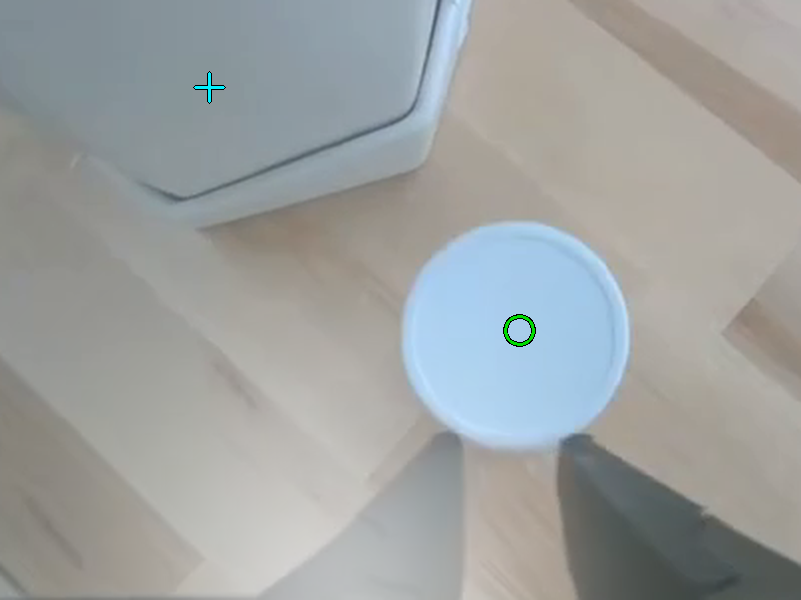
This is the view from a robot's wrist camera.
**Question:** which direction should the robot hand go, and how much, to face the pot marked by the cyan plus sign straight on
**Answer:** 5.1 cm left, 5.8 cm up

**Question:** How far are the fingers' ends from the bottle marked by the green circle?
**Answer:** 2.4 cm

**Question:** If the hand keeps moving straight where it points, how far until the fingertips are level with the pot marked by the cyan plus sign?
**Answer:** 1.6 cm

